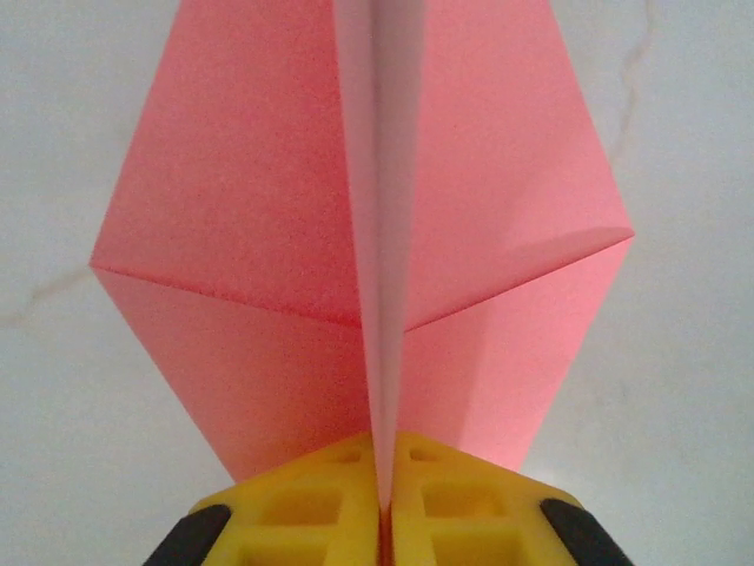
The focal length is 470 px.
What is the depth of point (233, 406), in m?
0.089
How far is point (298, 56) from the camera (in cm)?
7.6
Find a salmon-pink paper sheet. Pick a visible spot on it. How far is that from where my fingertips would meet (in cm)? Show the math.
Where the fingertips would meet: pixel (385, 454), depth ~ 9.4 cm
Salmon-pink paper sheet: pixel (276, 206), depth ~ 7.9 cm
Forward = object depth - fingertip depth = 7.9 - 9.4 = -1.5 cm
Right of the fingertips ~ -1.9 cm
Down from the fingertips ~ -4.8 cm
Total distance = sqrt(forward**2 + right**2 + down**2) = sqrt((-1.5)**2 + (-1.9)**2 + (-4.8)**2) = 5.4 cm
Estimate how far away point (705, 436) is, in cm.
15.0
